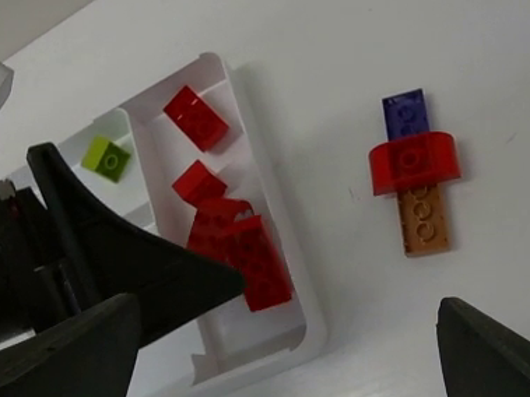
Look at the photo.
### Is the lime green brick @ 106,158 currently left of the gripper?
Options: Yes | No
Yes

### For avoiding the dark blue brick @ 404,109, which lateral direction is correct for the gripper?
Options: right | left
left

